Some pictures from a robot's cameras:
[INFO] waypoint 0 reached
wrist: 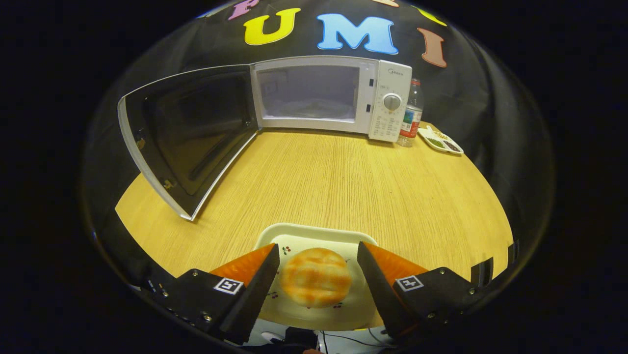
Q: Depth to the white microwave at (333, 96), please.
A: Roughly 0.323 m from the viewpoint.
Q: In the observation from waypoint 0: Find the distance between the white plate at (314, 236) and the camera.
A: That's 0.193 m.
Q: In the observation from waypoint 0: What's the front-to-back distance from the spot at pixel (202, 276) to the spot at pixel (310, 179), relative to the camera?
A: 0.223 m more distance.
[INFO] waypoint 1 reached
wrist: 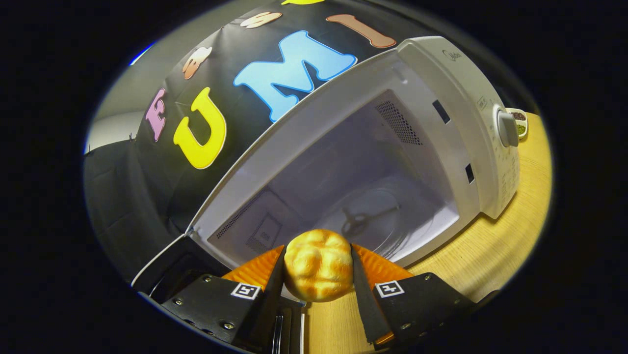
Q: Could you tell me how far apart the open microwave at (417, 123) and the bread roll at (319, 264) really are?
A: That's roughly 0.155 m.
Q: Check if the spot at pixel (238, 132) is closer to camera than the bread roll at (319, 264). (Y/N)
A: N
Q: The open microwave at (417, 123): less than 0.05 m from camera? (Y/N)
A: N
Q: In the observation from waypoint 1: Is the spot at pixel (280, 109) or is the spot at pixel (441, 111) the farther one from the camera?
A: The spot at pixel (280, 109), I'd say.
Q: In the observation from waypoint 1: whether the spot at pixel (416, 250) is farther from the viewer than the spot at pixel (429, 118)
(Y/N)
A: Y
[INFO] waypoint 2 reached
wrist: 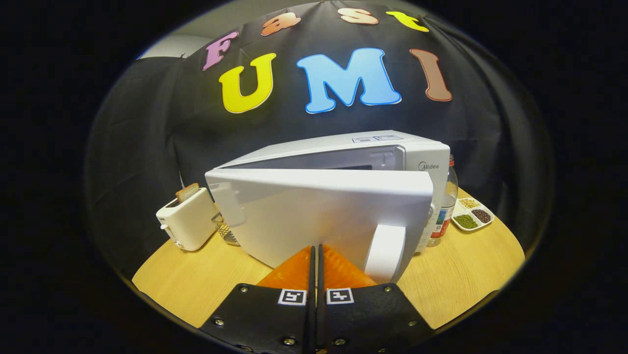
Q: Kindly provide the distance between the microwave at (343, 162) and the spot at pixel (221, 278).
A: approx 0.385 m
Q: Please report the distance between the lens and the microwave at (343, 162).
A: The microwave at (343, 162) sits about 0.200 m away.
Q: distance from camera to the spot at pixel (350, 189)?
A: Depth: 0.109 m.
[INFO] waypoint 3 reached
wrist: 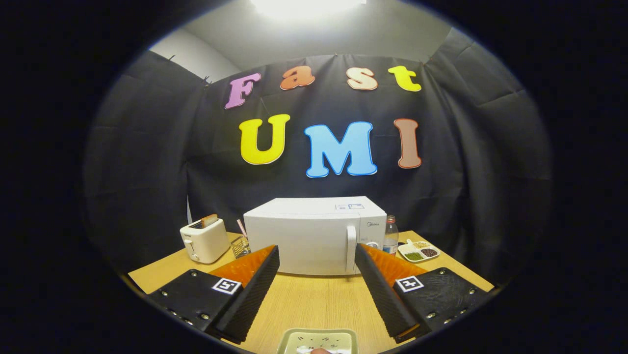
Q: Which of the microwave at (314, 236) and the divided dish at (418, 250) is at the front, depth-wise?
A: Pretty sure it's the microwave.
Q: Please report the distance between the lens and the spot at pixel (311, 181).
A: I'd estimate 0.791 m.
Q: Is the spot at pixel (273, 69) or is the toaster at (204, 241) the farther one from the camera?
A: The spot at pixel (273, 69), by depth.
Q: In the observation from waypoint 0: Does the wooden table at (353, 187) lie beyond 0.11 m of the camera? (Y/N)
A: Y
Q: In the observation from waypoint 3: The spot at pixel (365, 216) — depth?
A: It's 0.373 m away.
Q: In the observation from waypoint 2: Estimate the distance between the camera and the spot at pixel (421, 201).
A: 0.090 m.
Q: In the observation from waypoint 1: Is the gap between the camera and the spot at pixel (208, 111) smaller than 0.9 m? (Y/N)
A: Y
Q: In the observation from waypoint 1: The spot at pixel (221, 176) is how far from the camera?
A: The depth is 0.516 m.
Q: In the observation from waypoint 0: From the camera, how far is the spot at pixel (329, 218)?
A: 0.224 m or so.
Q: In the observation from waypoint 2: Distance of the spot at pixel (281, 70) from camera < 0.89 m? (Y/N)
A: Y
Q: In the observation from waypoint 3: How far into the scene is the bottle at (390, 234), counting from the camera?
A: Roughly 0.399 m from the viewpoint.
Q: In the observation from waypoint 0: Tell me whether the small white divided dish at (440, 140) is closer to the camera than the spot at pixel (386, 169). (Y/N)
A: N
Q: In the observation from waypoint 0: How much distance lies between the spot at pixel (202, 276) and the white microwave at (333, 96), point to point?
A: Around 0.411 m.
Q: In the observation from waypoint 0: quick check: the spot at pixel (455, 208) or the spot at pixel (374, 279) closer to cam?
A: The closer one is the spot at pixel (374, 279).
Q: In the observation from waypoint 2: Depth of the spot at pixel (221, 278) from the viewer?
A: It's 0.255 m away.
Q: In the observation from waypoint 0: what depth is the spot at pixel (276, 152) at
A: About 0.363 m from the camera.
